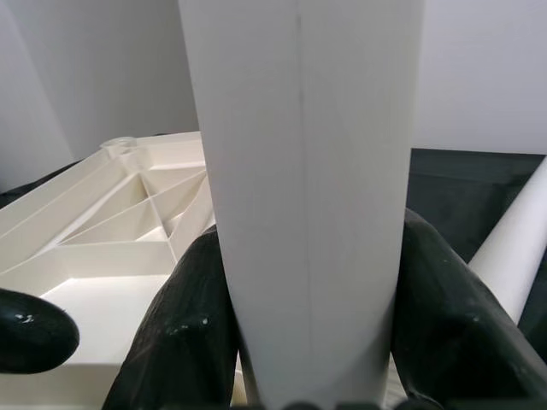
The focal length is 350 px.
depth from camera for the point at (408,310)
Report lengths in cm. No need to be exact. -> About 6 centimetres.
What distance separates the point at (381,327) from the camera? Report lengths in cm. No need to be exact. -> About 7 centimetres.
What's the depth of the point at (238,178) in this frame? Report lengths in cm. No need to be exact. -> About 6 centimetres.
